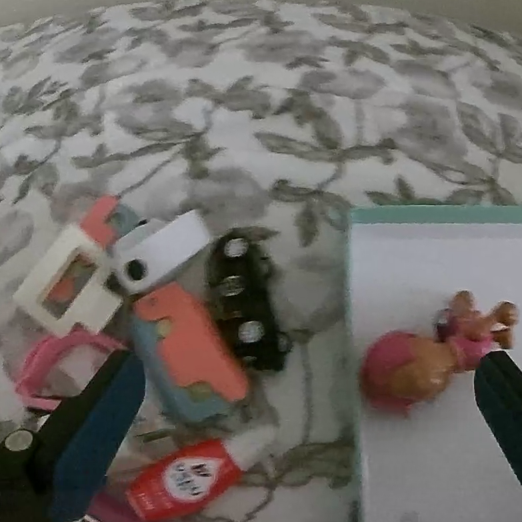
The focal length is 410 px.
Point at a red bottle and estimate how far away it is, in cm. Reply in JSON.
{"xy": [177, 487], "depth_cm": 15.0}
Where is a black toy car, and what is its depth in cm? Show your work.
Position in the image: (240, 270)
Endpoints: (229, 232), (260, 370)
Apparent size = √((260 − 229)² + (370 − 232)²) = 141 px
Physical size ≈ 7.0 cm
Distance from the camera = focal length × physical size ÷ apparent size = 410 × 7.0 ÷ 141 = 20.4 cm
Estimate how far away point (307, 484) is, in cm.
17.0
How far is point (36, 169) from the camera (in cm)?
26.3
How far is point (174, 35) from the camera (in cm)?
35.7
